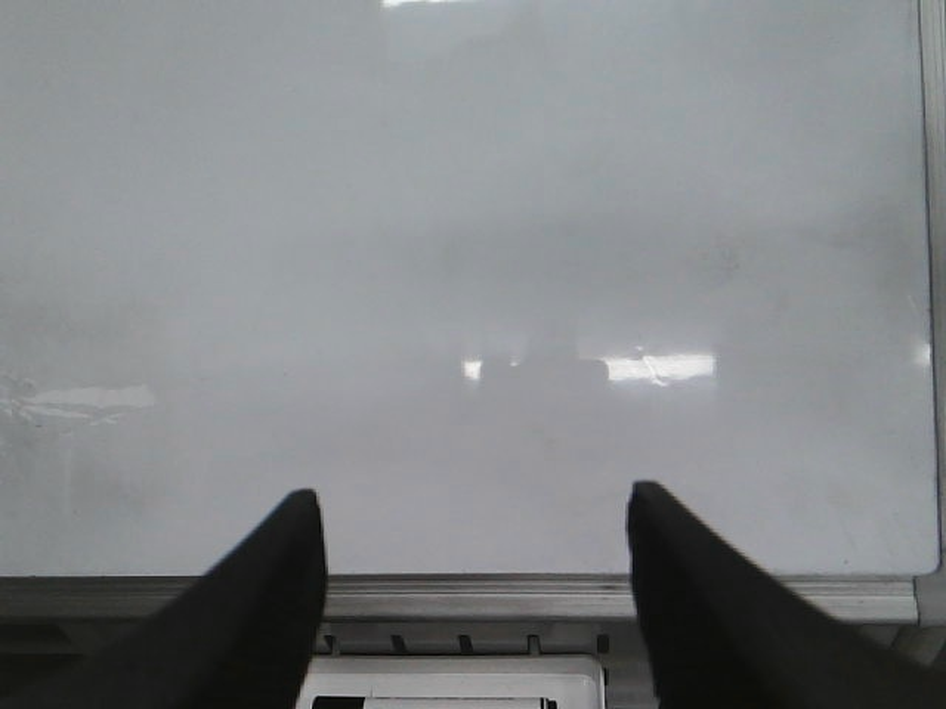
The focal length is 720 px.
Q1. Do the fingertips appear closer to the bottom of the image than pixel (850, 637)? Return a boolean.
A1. False.

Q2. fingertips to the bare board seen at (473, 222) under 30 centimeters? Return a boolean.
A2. true

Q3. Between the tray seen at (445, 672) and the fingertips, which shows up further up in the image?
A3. The fingertips are further up in the image.

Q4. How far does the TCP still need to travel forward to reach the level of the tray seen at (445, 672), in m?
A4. Along the tool axis, the tray seen at (445, 672) sits beyond the tool tip by 0.241 meters.

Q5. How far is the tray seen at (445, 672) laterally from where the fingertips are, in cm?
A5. Measured left/right from the fingertips, the tray seen at (445, 672) sits 1.7 centimeters to the left.

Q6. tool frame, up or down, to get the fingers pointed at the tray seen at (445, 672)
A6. To aim directly at the tray seen at (445, 672), the end effector must shift, in its own frame, down.

